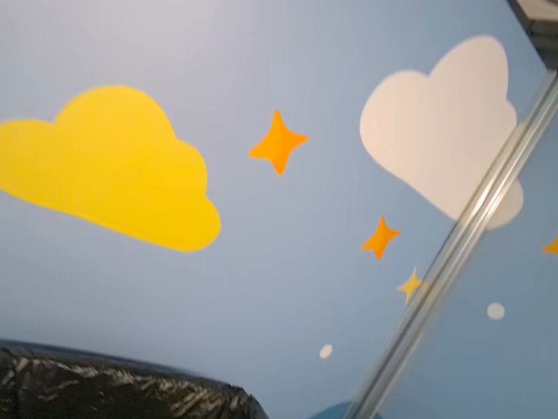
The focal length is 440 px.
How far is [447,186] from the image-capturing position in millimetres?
723

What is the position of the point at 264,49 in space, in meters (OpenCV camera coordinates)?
(-0.019, -0.142, 0.455)

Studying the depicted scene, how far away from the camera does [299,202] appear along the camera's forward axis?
55.9 centimetres

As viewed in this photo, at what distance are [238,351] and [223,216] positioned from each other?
20.1cm

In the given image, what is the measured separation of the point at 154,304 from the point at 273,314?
0.601 feet

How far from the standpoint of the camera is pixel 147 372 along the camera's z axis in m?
0.420

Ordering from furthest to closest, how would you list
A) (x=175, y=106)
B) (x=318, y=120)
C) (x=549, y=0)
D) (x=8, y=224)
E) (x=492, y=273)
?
(x=492, y=273), (x=549, y=0), (x=318, y=120), (x=175, y=106), (x=8, y=224)

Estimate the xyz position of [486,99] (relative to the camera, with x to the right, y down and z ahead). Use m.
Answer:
(0.295, -0.142, 0.696)

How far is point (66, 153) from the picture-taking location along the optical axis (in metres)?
0.376

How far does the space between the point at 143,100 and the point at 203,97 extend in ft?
0.196

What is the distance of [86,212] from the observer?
404mm

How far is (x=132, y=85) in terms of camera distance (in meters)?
0.390

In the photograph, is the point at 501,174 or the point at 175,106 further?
the point at 501,174

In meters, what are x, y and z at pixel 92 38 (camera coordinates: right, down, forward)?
(-0.152, -0.125, 0.359)

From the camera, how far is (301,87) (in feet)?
1.631

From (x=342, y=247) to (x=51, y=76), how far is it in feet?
1.386

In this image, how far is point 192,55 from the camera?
41.3 cm

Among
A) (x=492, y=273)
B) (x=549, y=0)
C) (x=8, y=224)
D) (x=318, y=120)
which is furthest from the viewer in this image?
(x=492, y=273)

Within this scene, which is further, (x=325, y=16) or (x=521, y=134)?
(x=521, y=134)

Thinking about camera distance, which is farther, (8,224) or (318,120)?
(318,120)

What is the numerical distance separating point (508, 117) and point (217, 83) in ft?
1.687

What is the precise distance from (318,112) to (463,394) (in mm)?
501

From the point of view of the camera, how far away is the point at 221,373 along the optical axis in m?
0.593
